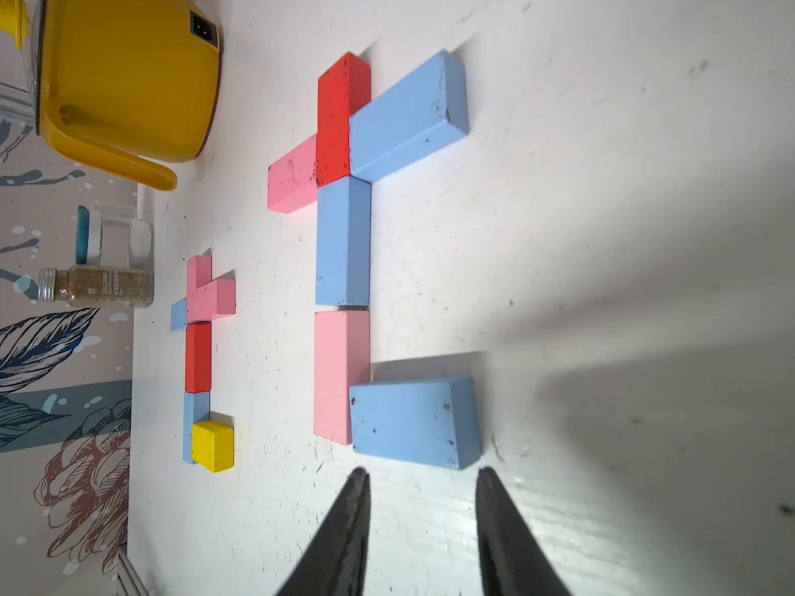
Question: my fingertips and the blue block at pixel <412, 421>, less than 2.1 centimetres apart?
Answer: no

